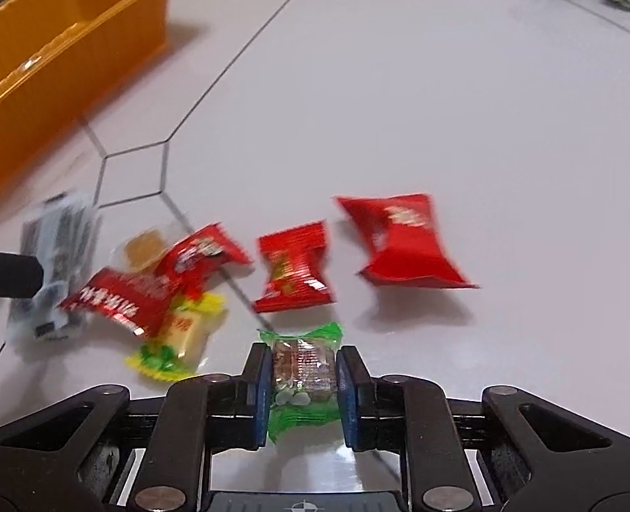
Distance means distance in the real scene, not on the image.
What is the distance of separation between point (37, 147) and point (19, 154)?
0.66 inches

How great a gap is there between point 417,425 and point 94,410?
5.7cm

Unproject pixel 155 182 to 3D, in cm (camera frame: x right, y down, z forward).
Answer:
(-9.4, -4.3, 27.7)

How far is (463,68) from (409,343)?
0.198m

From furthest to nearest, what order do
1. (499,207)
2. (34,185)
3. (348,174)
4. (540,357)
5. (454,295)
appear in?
1. (34,185)
2. (348,174)
3. (499,207)
4. (454,295)
5. (540,357)

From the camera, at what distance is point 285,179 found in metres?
0.264

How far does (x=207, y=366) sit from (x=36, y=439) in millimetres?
138

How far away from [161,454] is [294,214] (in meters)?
0.189

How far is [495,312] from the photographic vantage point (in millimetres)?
204

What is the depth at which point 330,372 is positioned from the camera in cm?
13.0

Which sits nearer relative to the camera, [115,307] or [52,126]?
[115,307]

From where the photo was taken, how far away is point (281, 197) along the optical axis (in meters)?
0.257

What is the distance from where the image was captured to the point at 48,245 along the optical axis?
0.228m

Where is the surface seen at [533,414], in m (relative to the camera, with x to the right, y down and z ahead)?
(0.041, 0.030, 0.082)

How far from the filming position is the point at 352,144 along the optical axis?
272mm

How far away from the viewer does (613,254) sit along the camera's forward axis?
209mm

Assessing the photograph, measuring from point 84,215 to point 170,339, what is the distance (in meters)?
0.101

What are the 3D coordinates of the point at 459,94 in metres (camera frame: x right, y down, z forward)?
(0.091, -0.100, 0.286)

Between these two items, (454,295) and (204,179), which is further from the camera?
(204,179)

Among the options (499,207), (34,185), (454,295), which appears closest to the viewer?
(454,295)

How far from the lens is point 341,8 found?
1.200ft

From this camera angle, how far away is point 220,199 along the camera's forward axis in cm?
26.1

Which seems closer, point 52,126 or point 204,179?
point 204,179
